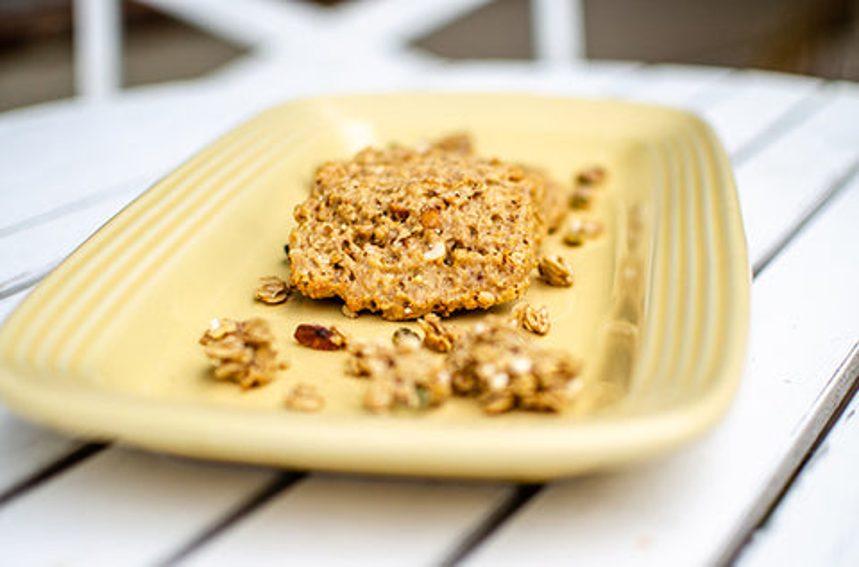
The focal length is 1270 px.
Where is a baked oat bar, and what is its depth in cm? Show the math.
Location: (419, 229)
Endpoints: (290, 244), (562, 208)
Span in pixels = √((562 - 290)² + (244 - 208)²) = 274 px
Real span ≈ 9.0 cm
Depth = focal length · real span / span in pixels = 1270 · 9.0 / 274 = 41.7 cm
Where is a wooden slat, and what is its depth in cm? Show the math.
Location: (355, 524)
Endpoints: (190, 557), (509, 492)
Span in pixels = √((509 - 190)² + (557 - 492)²) = 326 px
Real span ≈ 8.3 cm
Depth = focal length · real span / span in pixels = 1270 · 8.3 / 326 = 32.3 cm
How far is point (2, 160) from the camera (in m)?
0.561
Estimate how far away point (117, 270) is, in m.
0.386
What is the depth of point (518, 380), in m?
0.343
